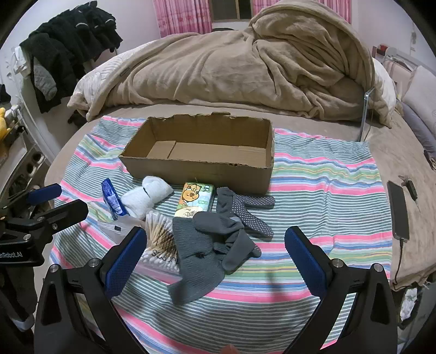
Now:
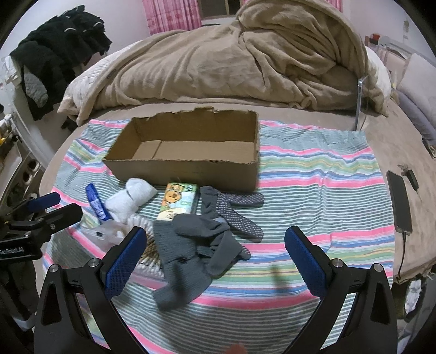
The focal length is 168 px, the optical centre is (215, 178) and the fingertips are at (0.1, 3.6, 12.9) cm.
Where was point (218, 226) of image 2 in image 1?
[234, 225]
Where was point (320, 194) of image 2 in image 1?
[325, 199]
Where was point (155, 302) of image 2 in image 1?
[169, 296]
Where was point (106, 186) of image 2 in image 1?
[120, 183]
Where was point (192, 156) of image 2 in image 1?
[207, 158]
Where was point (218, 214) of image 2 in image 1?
[234, 214]
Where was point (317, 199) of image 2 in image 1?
[322, 204]
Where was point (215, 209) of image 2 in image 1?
[231, 208]
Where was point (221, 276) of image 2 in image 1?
[233, 272]
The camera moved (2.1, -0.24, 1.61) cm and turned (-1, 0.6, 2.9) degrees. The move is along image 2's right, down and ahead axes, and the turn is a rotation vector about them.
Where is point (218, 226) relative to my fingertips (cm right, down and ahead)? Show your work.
Match in image 1: (234, 225)
Lens distortion: small
Without the rotation = (234, 225) rotated by (1, -0.6, -2.9) degrees = (234, 221)
Disparity in x = 234 − 218 = 16 px
Pixels from centre = 234 − 215 = 19 px
Depth = (focal length × move right − pixels from centre × move ahead) ÷ disparity = (168 × 2.1 − 19 × 1.61) ÷ 16 = (352.8 − 30.59) ÷ 16 = 322.21 ÷ 16 = 20.1 cm
Right of the camera ≈ 0.3 cm
Down from the camera ≈ 6.0 cm
Offset = (right, down, depth) − fingertips = (0.3, 6.0, 20.1) − (0.1, 3.6, 12.9) = (0.2, 2.4, 7.2) cm
Is that point where the fingertips would close? no
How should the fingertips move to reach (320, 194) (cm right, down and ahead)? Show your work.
Match in image 1: (325, 199)
Lens distortion: too large to triangulate
Estimated depth ≈ 21.9 cm
Right of the camera ≈ 15.9 cm
Down from the camera ≈ 2.4 cm
Offset = (right, down, depth) − fingertips = (15.9, 2.4, 21.9) − (0.1, 3.6, 12.9) = (15.8, -1.2, 9.0) cm
Is that point where the fingertips would close? no
